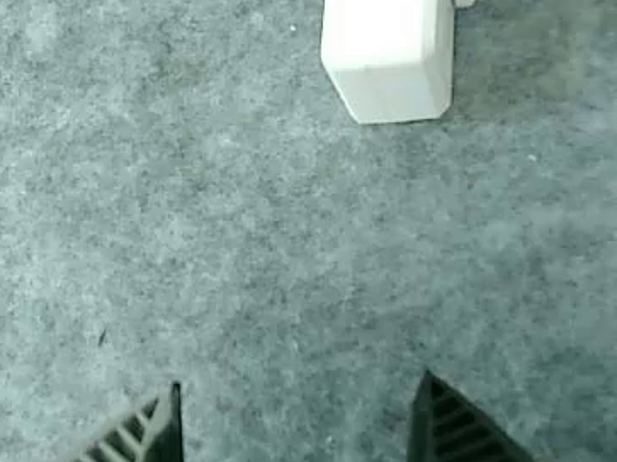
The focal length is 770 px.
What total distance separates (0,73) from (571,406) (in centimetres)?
14.3

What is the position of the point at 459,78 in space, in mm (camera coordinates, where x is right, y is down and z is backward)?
(29, -29, -153)

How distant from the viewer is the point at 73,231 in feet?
0.541

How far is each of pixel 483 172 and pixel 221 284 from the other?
0.181ft

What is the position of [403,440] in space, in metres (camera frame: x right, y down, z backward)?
(0.017, 0.038, -0.139)

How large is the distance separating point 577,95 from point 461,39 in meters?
0.024

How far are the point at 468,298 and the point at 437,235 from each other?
0.013m

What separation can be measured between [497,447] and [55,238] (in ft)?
0.343

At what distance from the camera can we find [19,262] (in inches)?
6.55

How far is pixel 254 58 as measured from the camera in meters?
0.164

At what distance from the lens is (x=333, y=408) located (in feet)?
0.471

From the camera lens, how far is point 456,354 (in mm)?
141

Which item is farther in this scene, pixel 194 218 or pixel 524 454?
pixel 194 218

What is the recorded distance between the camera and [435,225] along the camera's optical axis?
0.483 ft

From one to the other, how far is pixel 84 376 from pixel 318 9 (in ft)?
0.298

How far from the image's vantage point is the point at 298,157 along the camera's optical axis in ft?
0.514

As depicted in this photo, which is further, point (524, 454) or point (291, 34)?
point (291, 34)

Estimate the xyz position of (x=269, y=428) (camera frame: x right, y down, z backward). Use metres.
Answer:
(-0.007, 0.038, -0.145)

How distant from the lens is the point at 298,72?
16.1cm

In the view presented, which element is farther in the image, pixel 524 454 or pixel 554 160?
pixel 554 160

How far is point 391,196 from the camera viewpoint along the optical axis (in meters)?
0.150
